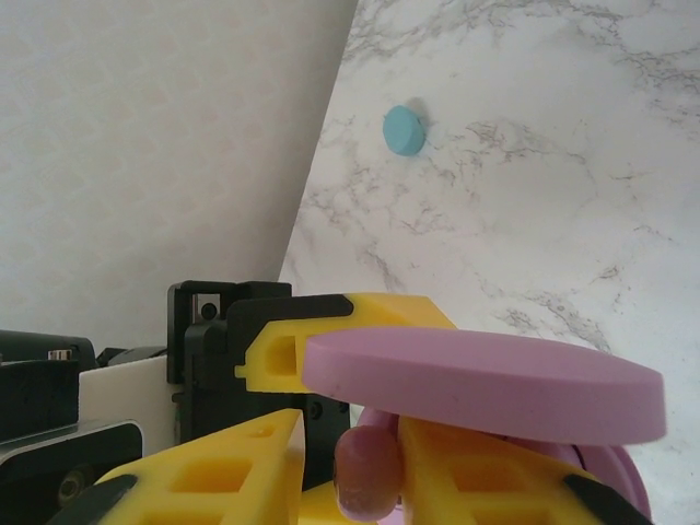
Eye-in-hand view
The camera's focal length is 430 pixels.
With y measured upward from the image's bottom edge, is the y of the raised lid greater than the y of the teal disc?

No

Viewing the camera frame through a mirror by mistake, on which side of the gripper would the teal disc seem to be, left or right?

Left

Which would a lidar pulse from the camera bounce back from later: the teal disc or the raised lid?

The teal disc

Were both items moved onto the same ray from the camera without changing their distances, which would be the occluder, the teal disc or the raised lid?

The raised lid

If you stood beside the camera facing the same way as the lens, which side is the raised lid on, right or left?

Right

